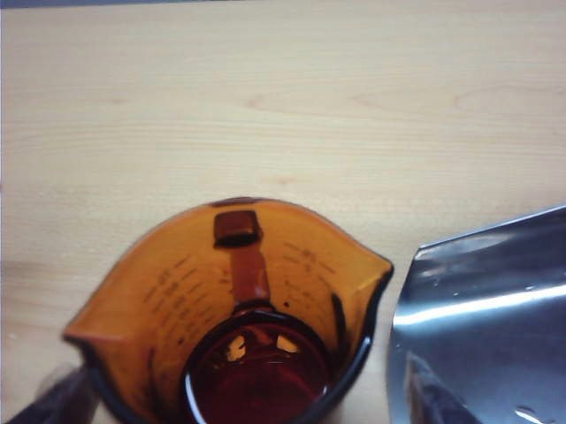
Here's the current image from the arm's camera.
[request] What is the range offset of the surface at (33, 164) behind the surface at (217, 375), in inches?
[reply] Roughly 3.9 in farther from the camera.
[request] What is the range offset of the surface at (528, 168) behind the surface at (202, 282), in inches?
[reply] Roughly 3.5 in farther from the camera.
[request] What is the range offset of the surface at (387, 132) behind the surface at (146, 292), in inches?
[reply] Roughly 5.2 in farther from the camera.
